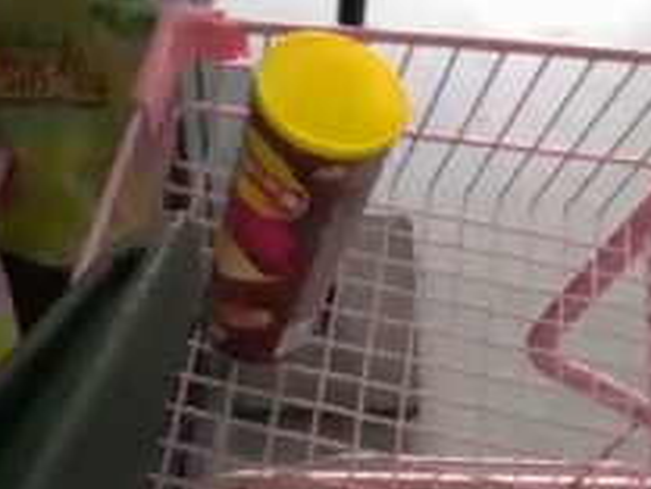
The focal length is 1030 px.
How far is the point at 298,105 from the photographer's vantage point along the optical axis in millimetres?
465

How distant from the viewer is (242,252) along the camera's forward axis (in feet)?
1.779

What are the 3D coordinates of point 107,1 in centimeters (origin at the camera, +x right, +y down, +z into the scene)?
(-12.5, -14.5, 66.4)

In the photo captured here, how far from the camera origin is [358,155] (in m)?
0.460

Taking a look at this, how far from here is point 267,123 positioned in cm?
46.4

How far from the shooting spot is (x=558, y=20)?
69.22 inches

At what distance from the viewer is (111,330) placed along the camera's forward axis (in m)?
0.106

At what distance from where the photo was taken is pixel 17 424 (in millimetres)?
96

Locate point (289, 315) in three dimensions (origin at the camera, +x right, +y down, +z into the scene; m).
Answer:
(-0.016, 0.039, 0.576)

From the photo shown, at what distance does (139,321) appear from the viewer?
0.111 meters

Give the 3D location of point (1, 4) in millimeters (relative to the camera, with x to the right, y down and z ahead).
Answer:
(-189, -143, 676)

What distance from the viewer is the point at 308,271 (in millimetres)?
538
